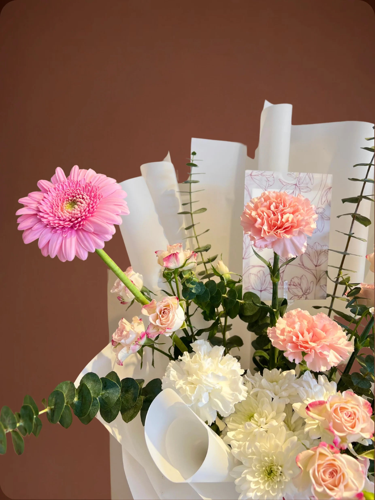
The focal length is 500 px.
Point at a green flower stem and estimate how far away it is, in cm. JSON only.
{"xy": [275, 306], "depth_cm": 48.3}
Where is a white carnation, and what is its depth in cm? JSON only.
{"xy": [206, 381], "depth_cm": 42.7}
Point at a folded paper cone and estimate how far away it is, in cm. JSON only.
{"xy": [184, 443], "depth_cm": 46.6}
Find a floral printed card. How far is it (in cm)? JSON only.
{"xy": [317, 245], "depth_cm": 53.8}
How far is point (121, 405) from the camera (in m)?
0.462
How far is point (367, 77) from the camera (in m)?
0.712
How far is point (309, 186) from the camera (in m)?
0.540
